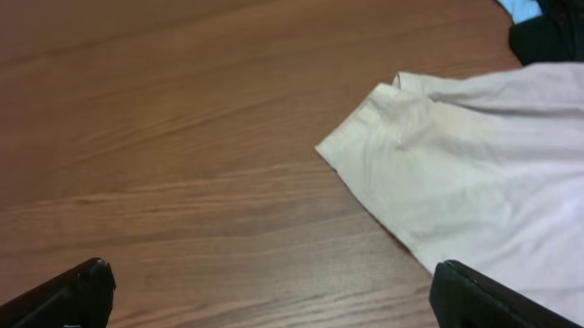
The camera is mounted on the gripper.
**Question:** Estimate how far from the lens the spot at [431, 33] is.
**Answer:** Around 0.519m

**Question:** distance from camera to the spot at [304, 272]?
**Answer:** Around 0.373m

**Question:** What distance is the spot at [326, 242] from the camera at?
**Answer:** Around 0.386m

